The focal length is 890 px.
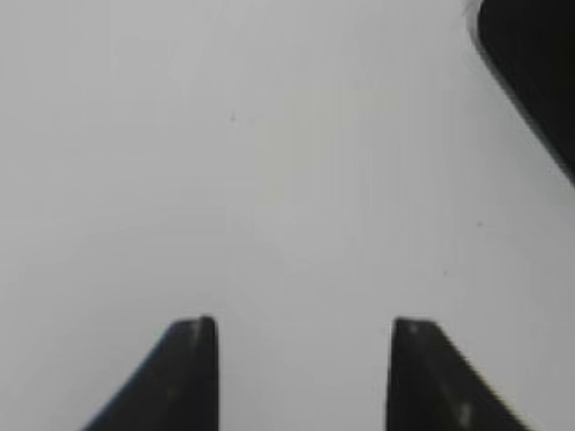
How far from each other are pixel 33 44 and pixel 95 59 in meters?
0.036

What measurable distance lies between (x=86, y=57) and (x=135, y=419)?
1.384 feet

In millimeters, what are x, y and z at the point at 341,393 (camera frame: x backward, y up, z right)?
(-383, -74, 23)

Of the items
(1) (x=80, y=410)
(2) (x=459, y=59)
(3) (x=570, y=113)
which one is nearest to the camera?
(1) (x=80, y=410)

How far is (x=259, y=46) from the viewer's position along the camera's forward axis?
0.501 meters

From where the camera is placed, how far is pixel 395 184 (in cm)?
45.1

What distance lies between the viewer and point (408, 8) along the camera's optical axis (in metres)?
0.526

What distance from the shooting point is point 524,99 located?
0.470 meters

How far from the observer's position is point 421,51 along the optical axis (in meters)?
0.506

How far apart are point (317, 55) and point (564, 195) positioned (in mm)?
154

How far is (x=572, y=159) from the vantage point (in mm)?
449

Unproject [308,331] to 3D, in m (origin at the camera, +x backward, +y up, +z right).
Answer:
(-0.399, -0.051, 0.009)

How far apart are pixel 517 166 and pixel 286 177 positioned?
0.392ft

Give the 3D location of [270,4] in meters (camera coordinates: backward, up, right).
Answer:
(-0.521, 0.125, -0.010)

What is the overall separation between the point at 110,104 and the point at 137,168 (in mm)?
46

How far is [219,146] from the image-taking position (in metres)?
0.459

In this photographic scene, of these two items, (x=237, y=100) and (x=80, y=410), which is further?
(x=237, y=100)

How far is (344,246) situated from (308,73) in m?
0.114

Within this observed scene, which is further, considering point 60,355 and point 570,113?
point 570,113

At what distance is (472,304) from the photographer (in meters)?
0.412

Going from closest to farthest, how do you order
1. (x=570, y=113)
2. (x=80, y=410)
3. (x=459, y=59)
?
(x=80, y=410) → (x=570, y=113) → (x=459, y=59)

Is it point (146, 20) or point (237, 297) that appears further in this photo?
point (146, 20)

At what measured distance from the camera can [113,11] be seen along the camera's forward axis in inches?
20.07
